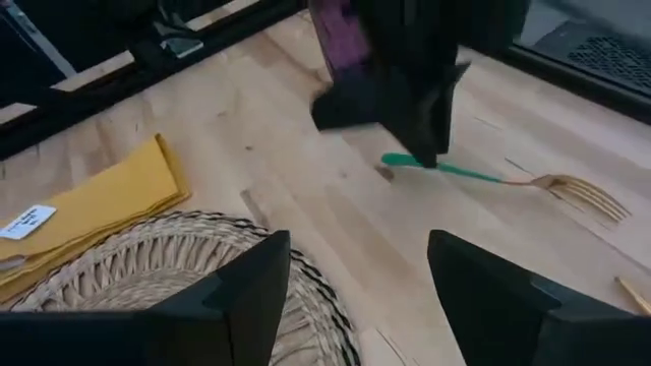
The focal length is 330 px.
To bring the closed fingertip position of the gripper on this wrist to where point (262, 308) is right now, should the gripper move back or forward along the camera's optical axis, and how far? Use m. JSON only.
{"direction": "back", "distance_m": 0.034}

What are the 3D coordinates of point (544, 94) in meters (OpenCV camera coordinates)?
(0.245, -0.103, 0.369)

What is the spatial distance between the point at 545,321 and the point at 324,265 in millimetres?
244

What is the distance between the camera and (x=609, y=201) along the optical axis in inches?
10.92

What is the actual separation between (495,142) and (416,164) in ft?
0.28

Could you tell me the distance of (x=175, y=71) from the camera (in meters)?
0.57

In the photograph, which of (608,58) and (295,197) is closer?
(295,197)

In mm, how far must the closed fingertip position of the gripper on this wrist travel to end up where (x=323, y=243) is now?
202

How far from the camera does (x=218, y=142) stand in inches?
16.84

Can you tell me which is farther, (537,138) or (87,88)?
(87,88)

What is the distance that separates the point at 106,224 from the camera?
361mm

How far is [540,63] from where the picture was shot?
0.38 meters

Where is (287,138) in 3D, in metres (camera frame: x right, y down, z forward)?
(-0.049, -0.057, 0.407)

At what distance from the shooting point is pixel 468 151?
13.39 inches

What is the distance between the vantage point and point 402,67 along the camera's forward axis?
239mm

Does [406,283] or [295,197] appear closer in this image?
[406,283]

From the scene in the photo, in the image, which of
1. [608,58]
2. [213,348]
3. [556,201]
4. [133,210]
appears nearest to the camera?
[213,348]

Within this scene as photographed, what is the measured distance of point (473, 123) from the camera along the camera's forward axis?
363mm

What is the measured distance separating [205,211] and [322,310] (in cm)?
17.4

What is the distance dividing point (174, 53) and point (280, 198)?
1.253ft

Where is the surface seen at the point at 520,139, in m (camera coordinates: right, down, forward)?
(0.198, -0.046, 0.336)

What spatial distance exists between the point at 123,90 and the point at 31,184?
195 mm

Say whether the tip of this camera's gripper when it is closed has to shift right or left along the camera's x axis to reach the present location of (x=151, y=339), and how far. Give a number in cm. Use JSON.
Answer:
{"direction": "left", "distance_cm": 3.0}

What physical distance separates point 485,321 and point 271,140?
1.189 feet

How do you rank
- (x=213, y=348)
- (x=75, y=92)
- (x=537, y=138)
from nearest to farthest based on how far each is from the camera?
(x=213, y=348)
(x=537, y=138)
(x=75, y=92)

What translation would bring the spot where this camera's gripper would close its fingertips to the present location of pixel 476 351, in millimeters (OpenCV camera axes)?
(25, 21, -31)

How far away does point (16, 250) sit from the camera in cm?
35.4
